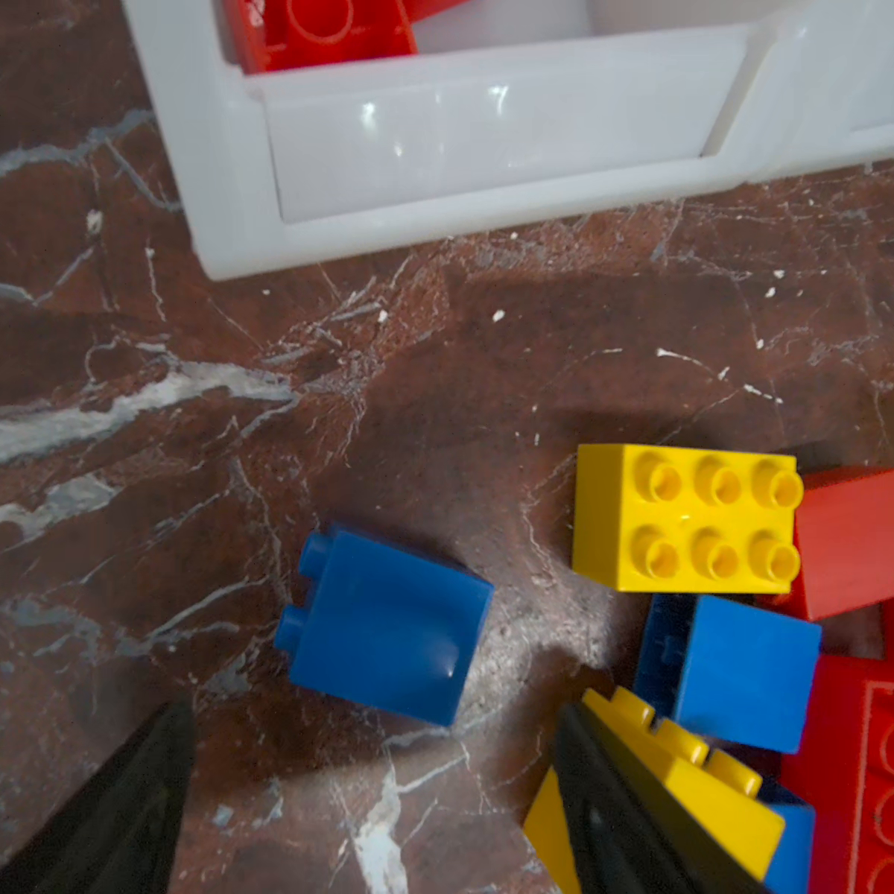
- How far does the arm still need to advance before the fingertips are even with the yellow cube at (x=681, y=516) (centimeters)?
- Around 3.6 centimeters to go.
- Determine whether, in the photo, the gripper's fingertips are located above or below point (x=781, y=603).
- The gripper's fingertips appear below point (x=781, y=603) in the photo.
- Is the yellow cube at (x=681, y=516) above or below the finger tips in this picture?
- The yellow cube at (x=681, y=516) appears above the finger tips in the picture.
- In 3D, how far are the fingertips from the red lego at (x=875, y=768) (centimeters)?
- The gap is 13.7 centimeters.
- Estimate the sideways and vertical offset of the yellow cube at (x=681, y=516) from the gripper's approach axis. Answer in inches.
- You'd move 2.9 inches to the right and 0.8 inches up.
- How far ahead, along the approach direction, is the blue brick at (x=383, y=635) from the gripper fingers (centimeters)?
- Roughly 2.0 centimeters ahead of the tips.
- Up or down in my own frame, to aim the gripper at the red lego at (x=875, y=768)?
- For pointing at the red lego at (x=875, y=768), the required vertical shift in the gripper's own frame is down.
